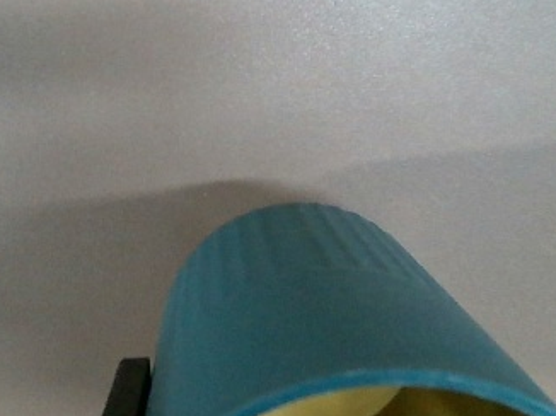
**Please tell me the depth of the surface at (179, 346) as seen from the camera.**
Approximately 13.6 cm.

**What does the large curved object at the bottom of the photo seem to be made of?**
Probably plastic

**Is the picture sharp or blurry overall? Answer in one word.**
Blurry

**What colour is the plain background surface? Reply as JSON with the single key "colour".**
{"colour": "grey"}

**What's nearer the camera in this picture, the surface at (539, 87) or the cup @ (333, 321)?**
The cup @ (333, 321) is in front.

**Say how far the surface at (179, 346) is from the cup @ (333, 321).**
3.6 cm

